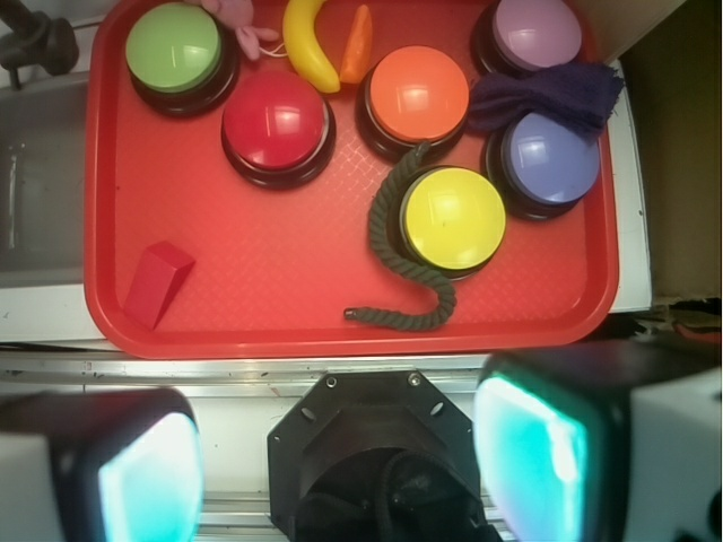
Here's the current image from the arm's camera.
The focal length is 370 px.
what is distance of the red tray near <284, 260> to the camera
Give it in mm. 289 mm.
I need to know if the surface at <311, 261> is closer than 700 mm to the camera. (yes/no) Yes.
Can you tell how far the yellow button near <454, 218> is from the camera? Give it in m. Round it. 0.26 m.
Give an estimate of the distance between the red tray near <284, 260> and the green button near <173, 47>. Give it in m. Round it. 0.17 m.
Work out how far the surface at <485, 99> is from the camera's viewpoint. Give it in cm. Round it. 27 cm.
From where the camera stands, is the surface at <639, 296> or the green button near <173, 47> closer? The green button near <173, 47>.
